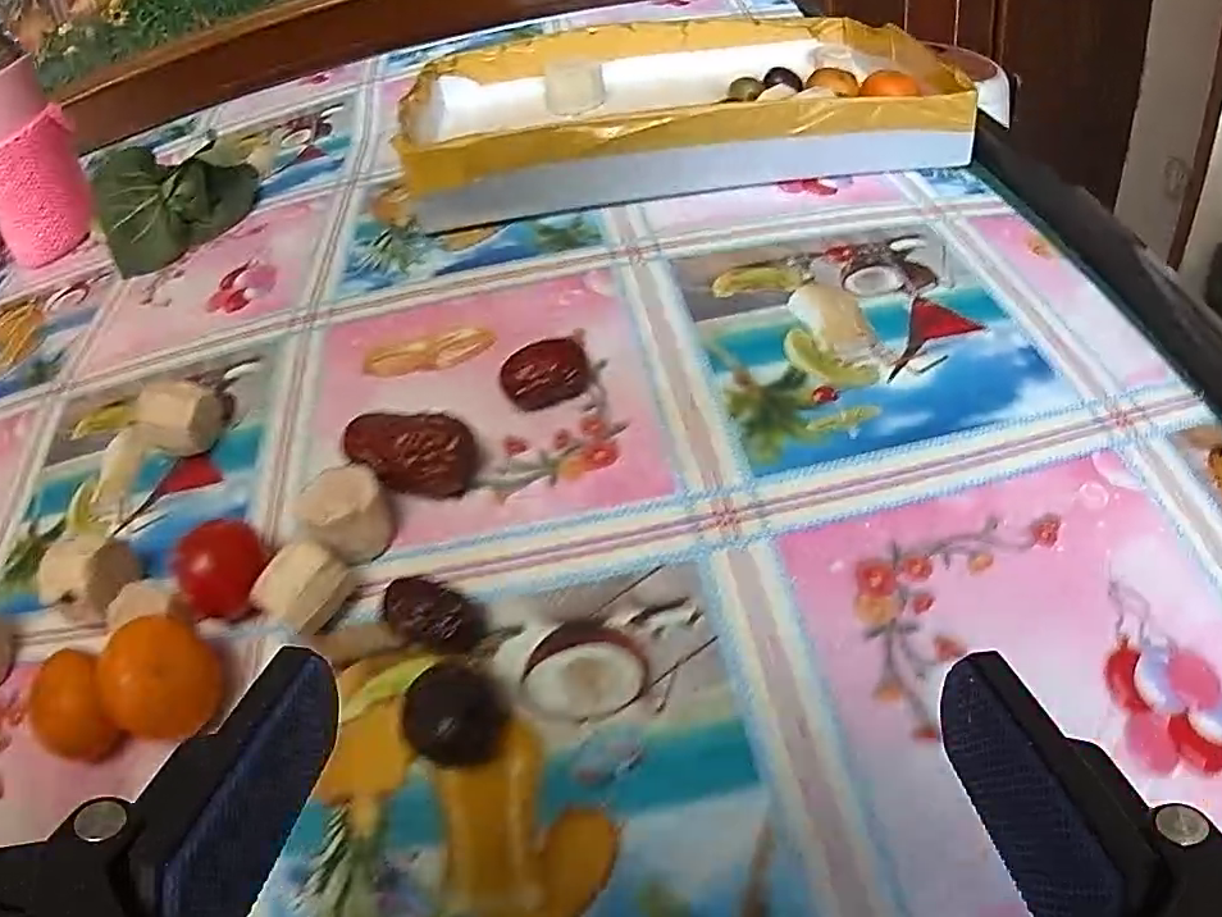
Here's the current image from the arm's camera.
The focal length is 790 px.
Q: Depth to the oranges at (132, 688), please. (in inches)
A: about 6.6 in
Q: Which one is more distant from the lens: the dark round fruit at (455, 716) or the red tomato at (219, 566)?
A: the red tomato
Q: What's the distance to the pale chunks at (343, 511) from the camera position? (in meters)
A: about 0.216 m
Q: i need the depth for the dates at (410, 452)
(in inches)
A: about 9.1 in
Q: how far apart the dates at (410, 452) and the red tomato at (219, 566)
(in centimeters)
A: about 6.8 cm
